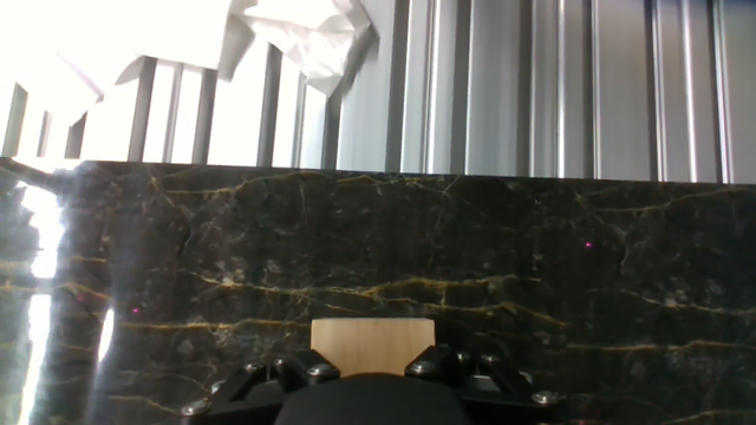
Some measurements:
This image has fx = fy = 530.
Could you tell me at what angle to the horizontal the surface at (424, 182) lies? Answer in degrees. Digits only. 0
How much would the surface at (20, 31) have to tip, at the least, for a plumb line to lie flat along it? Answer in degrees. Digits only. 81
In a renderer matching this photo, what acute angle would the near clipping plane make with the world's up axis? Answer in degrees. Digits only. 79
